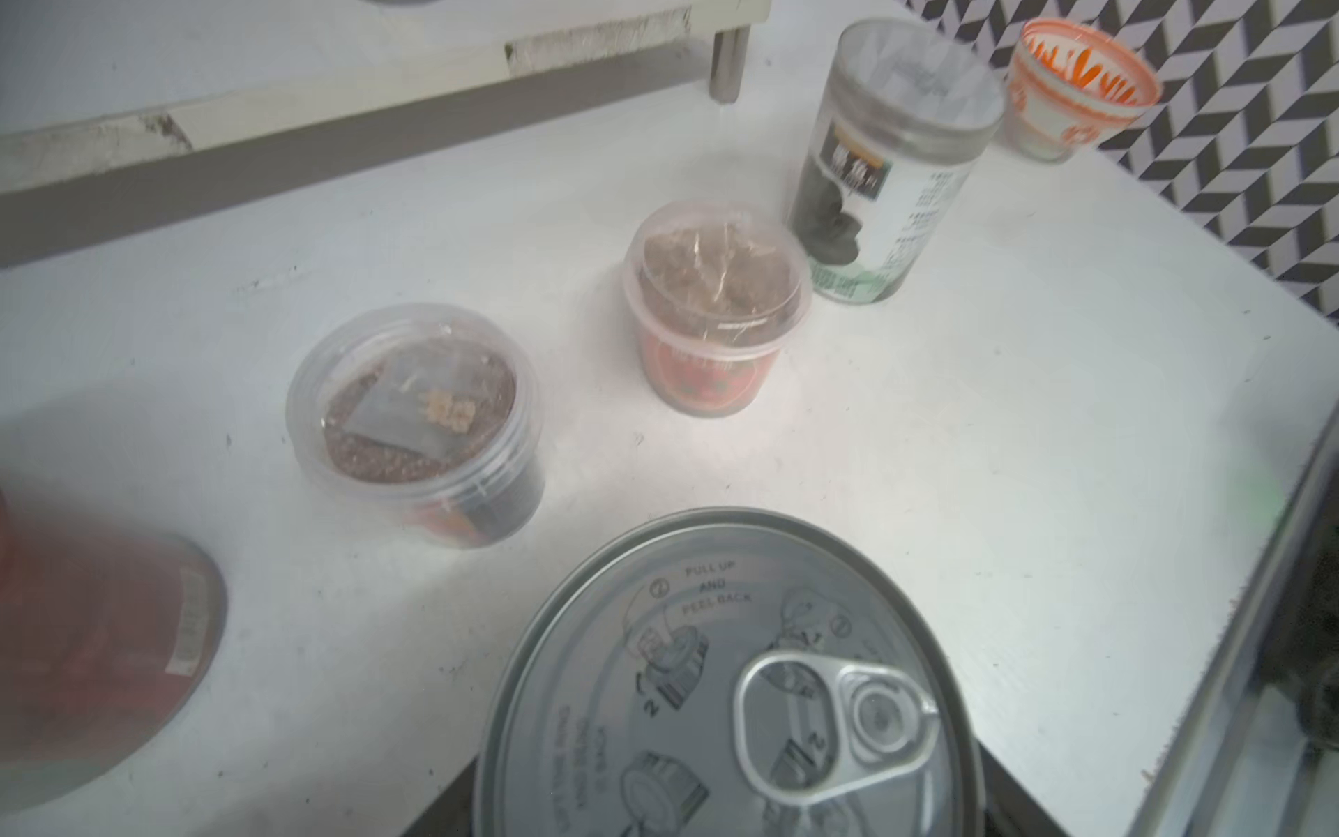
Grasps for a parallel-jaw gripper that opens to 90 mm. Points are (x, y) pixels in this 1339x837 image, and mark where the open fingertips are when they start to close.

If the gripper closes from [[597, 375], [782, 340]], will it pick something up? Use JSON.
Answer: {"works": false, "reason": "finger_hits_object"}

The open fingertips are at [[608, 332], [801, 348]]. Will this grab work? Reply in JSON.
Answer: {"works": true}

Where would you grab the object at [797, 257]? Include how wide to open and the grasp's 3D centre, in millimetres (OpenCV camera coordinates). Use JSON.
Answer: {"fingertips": [[614, 294], [799, 344]], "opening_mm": 90, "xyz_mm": [-1, -57, 222]}

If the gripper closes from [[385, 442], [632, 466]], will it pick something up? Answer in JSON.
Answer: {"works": false, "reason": "finger_hits_object"}

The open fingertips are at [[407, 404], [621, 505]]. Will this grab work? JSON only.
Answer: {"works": false, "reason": "finger_hits_object"}

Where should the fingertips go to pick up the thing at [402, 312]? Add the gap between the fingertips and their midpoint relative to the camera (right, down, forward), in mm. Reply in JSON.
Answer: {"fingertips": [[321, 523], [557, 386]], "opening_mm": 90, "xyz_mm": [-96, 0, 174]}

